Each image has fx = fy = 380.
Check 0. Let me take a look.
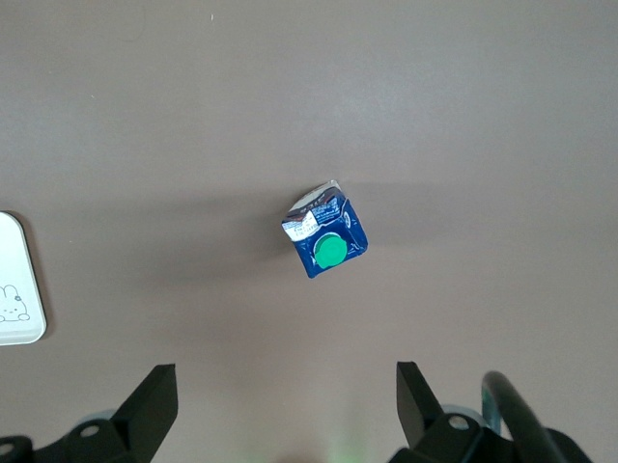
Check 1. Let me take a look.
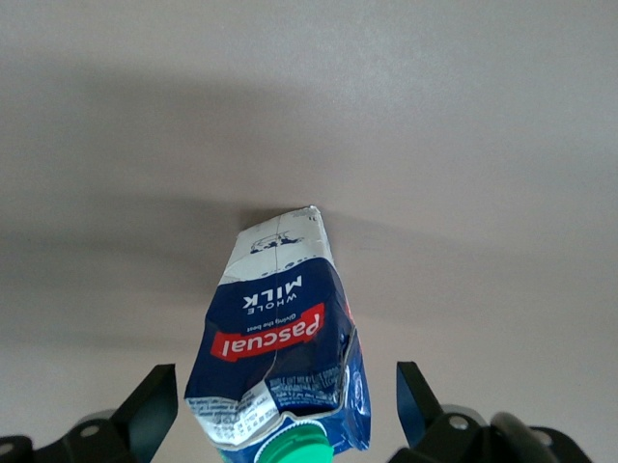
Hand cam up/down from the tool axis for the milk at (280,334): up
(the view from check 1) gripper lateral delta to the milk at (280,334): left: 0.1 inches
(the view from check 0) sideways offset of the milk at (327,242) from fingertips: right: 1.1 inches
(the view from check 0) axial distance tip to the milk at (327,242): 8.3 inches
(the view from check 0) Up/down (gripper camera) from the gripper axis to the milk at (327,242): up
